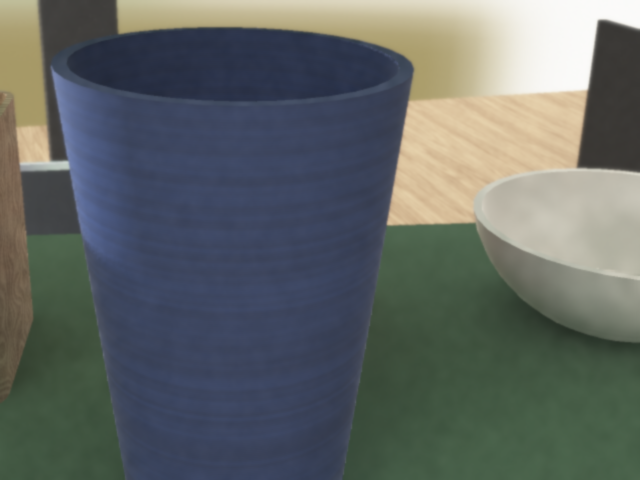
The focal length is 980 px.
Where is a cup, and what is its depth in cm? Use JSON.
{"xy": [232, 238], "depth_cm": 18.1}
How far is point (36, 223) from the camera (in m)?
1.179
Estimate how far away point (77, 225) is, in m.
1.191
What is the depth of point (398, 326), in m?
0.329
